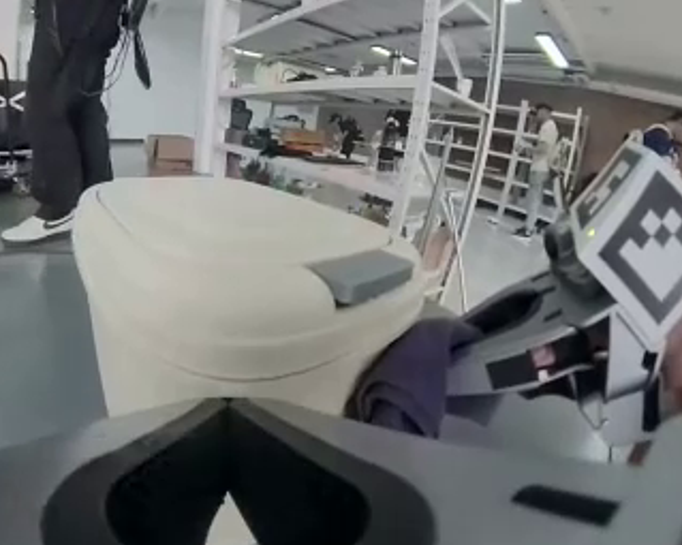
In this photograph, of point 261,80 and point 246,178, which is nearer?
point 261,80

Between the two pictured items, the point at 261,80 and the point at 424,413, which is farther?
the point at 261,80

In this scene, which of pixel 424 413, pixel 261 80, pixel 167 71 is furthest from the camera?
pixel 167 71

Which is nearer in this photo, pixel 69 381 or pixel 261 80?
pixel 69 381

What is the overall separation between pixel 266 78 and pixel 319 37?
474mm

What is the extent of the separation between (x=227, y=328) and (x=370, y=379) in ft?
0.32

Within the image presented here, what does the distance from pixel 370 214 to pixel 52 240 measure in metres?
1.58

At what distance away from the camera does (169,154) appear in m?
2.45

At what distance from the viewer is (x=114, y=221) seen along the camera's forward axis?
155mm

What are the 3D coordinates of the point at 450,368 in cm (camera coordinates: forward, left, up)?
(21.8, -7.2, -6.2)

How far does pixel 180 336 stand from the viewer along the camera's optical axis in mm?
113

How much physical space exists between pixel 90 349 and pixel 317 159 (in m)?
1.49

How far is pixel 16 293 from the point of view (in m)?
0.57

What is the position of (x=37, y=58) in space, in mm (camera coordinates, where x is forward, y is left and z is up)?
(637, 1003, 770)

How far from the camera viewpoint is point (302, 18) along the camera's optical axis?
59.90 inches

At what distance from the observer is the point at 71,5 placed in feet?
2.02

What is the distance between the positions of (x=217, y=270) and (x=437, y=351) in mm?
150

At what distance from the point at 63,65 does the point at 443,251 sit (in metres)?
1.94

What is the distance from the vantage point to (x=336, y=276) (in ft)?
0.49

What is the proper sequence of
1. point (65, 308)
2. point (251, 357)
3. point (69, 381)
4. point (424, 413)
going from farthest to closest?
point (65, 308) > point (69, 381) > point (424, 413) > point (251, 357)

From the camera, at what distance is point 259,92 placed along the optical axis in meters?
1.85

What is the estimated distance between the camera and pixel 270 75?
2003 millimetres

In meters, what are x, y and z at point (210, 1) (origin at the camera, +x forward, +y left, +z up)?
(1.990, 0.905, 2.281)
